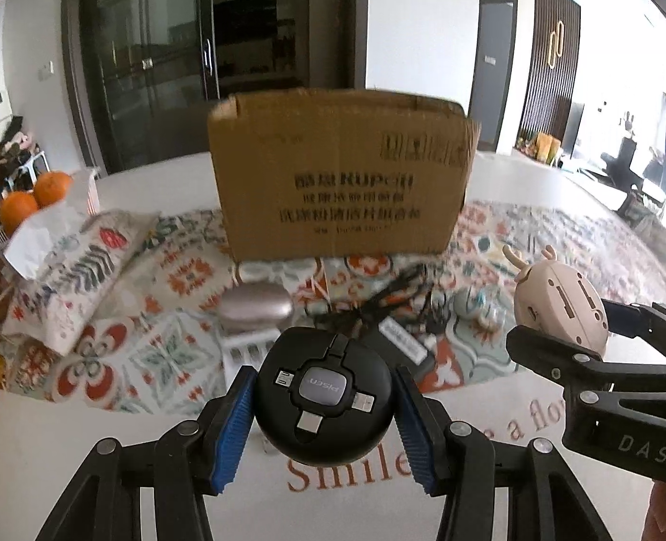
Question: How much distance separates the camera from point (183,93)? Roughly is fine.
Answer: 119 cm.

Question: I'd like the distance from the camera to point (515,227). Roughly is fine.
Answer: 38 cm.

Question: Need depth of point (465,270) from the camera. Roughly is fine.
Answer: 30 cm.

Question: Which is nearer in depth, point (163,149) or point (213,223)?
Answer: Point (213,223).

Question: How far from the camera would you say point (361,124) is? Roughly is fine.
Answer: 21 cm.

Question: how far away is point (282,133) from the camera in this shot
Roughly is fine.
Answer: 21 cm.

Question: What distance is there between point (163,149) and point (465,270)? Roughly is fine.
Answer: 72 cm.

